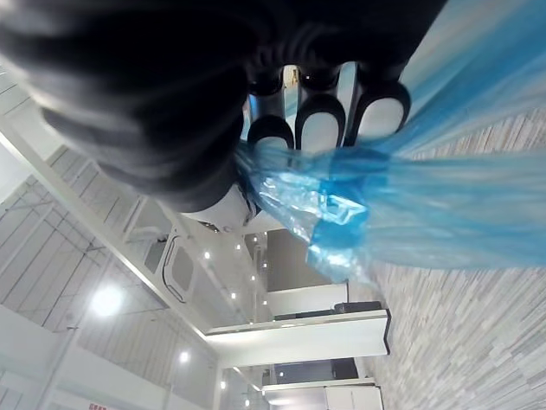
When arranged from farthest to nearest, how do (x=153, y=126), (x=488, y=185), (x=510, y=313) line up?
(x=510, y=313) → (x=488, y=185) → (x=153, y=126)

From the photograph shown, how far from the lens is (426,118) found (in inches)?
4.00

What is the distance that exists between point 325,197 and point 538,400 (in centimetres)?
151.6

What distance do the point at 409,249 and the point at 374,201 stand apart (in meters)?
0.02

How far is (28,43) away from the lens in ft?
0.12

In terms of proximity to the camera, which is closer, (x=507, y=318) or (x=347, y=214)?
(x=347, y=214)

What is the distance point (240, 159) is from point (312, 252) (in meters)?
0.04

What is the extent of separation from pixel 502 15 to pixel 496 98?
0.105 ft

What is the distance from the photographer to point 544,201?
78mm

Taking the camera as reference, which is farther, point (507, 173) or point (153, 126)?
point (507, 173)

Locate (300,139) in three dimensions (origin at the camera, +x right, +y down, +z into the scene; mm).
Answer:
(10, -23, 93)

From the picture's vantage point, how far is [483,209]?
8.1 cm

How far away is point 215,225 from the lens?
10.9 cm

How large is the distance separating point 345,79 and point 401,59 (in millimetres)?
29

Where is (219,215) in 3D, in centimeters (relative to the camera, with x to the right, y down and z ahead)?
(-2.2, 0.4, 10.4)

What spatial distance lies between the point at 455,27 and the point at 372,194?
121 millimetres

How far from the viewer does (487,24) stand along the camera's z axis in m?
0.13

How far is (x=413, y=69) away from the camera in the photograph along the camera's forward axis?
0.15 m

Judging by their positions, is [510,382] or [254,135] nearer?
[254,135]

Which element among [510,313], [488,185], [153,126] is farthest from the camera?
[510,313]

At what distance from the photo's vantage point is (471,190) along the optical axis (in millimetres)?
82

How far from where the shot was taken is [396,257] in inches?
3.68

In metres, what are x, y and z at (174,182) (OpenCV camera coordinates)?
(-0.027, -0.006, 0.071)
